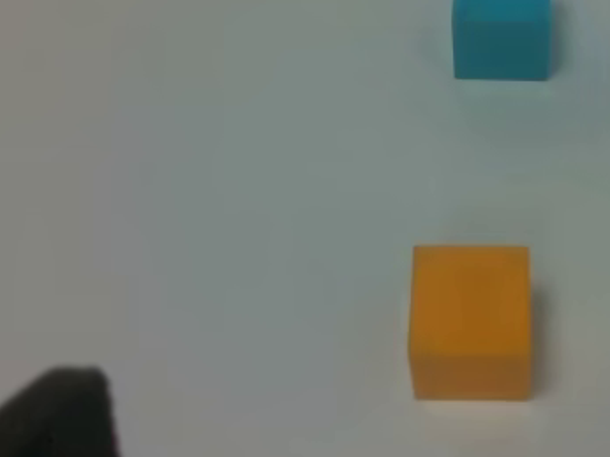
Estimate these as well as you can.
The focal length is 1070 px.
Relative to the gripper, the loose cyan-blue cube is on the right.
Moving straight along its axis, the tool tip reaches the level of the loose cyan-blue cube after 0.275 m.
